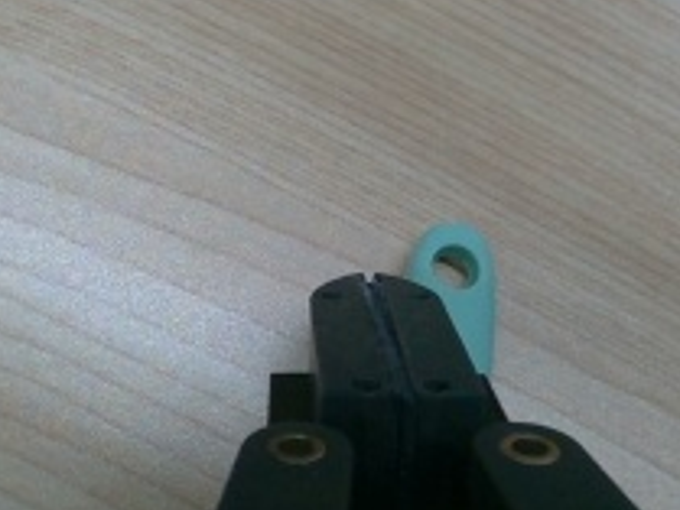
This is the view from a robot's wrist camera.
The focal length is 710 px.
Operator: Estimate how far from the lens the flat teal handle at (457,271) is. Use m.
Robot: 0.126m.
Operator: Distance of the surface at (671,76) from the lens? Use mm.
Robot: 144mm.
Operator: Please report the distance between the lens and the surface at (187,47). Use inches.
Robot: 5.2in.
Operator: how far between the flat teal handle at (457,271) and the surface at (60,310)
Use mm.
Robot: 68mm.
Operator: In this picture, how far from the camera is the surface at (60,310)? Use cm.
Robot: 11.4cm.
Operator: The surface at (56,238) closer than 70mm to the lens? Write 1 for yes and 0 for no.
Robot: 0
